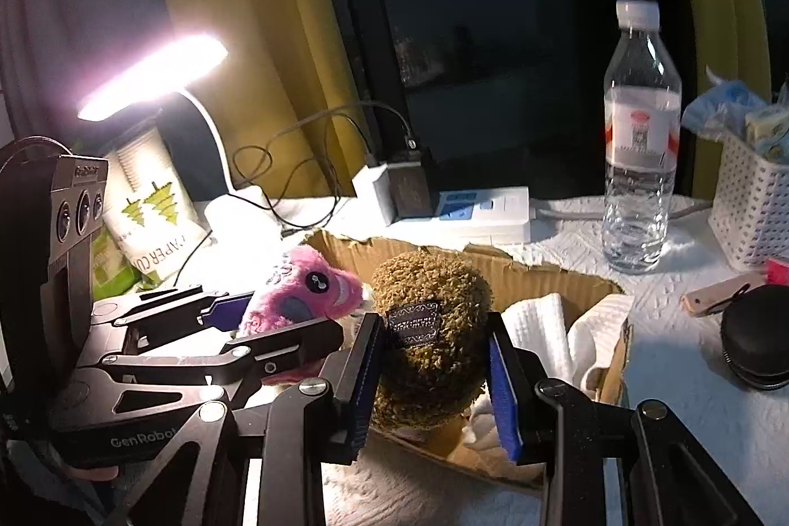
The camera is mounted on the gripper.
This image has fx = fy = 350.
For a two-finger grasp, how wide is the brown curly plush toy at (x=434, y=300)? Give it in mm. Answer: 32
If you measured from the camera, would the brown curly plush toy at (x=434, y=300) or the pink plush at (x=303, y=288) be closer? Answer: brown curly plush toy
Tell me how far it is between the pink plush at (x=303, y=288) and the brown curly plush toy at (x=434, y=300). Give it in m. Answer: 0.075
